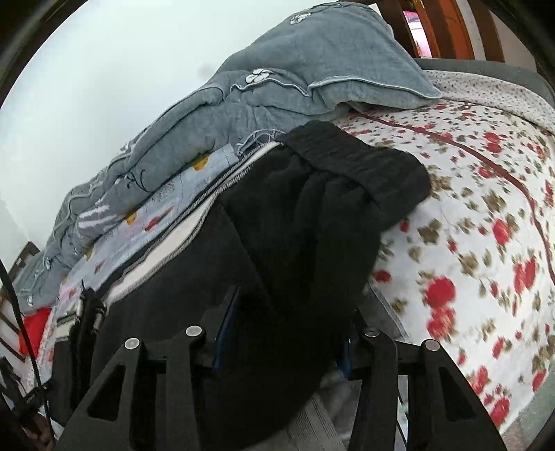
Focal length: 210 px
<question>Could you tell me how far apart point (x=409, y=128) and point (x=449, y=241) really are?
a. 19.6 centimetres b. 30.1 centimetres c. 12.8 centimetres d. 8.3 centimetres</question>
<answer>a</answer>
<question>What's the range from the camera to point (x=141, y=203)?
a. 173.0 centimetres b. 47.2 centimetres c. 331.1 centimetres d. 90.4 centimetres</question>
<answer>b</answer>
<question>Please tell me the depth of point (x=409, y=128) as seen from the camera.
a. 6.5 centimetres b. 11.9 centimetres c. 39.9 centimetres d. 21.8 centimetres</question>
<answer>d</answer>
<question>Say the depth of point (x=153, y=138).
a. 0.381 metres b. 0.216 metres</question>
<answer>a</answer>
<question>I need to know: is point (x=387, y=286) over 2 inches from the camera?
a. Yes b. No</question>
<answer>a</answer>
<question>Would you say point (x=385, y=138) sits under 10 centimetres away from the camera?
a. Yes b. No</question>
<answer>b</answer>
